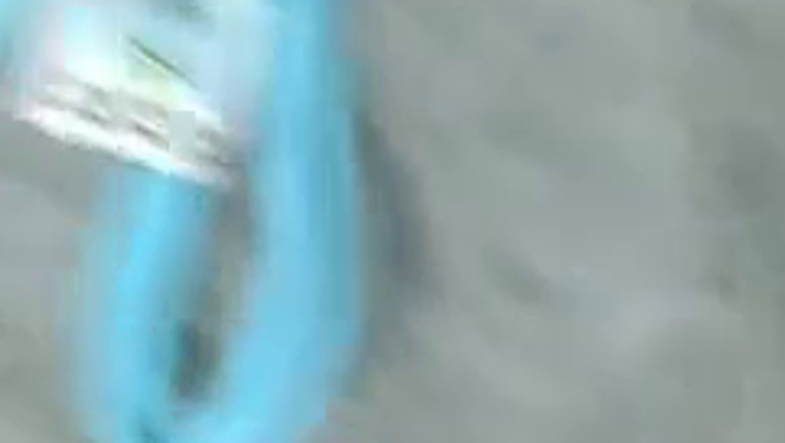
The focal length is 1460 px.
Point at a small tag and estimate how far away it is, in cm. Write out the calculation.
Pixel: (151, 47)
Endpoints: (41, 21), (258, 93)
Size in the image = √((258 − 41)² + (93 − 21)²) = 229 px
Real size ≈ 3.3 cm
Depth = focal length × real size / size in the image = 1460 × 3.3 / 229 = 21.0 cm
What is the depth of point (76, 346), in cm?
23.6
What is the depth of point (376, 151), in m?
0.229
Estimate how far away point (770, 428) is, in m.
0.244
